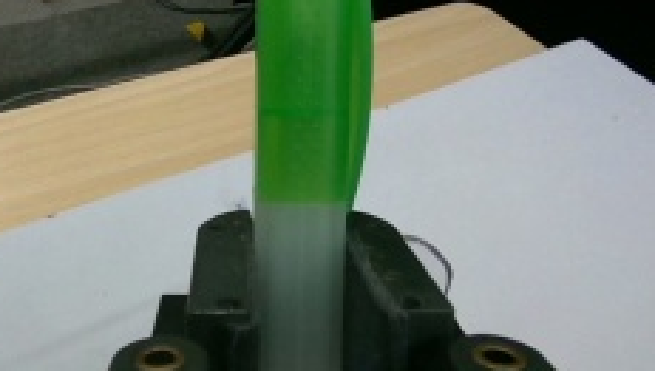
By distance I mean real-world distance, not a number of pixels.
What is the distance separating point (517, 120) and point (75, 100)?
265 millimetres

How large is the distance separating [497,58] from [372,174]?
0.211 m

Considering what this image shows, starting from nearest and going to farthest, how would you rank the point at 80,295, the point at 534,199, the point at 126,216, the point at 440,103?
the point at 80,295
the point at 126,216
the point at 534,199
the point at 440,103

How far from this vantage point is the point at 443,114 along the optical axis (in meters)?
0.382

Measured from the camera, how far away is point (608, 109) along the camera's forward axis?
0.430 meters

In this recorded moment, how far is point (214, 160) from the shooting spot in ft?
1.106

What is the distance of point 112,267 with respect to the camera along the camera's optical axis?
245 mm

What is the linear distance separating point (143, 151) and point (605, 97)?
306mm

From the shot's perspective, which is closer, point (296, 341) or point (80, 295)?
point (296, 341)

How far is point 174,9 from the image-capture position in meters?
1.676

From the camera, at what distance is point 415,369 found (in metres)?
0.076

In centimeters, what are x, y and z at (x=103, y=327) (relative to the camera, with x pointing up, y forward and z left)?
(-5.4, 22.5, 8.6)

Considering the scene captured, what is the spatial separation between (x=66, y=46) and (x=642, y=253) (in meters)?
1.424

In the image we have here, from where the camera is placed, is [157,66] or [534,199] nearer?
[534,199]

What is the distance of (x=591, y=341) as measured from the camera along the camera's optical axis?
28.4cm

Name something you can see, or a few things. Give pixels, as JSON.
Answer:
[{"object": "green-capped marker", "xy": [307, 230]}]

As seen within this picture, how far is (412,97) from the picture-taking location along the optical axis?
426mm

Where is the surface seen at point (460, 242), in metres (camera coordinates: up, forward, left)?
(-0.028, 0.308, -0.063)
